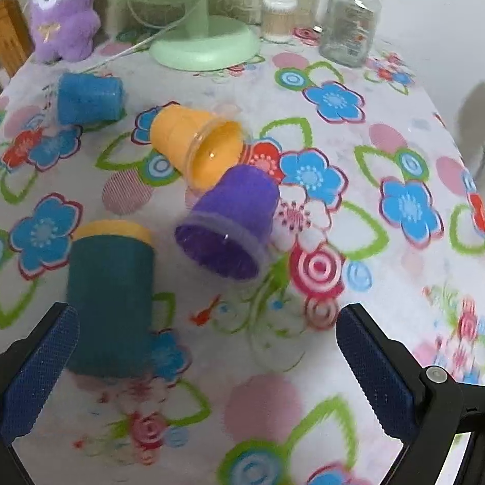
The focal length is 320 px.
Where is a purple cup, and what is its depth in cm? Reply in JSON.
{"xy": [230, 225], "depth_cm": 19.8}
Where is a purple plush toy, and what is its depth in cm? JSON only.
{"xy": [63, 9], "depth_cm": 39.3}
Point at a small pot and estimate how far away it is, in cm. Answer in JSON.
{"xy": [279, 17], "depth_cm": 42.1}
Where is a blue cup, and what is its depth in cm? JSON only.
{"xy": [88, 99], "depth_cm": 33.2}
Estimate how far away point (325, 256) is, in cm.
26.1
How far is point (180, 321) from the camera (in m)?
0.240
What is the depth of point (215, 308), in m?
0.244
